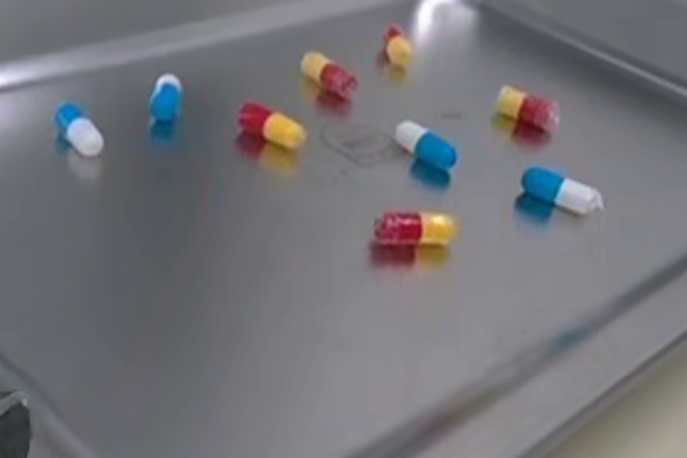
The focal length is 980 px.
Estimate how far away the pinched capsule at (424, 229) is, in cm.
23.0
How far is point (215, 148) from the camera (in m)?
0.25
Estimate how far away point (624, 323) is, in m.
0.17
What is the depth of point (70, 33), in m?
0.28
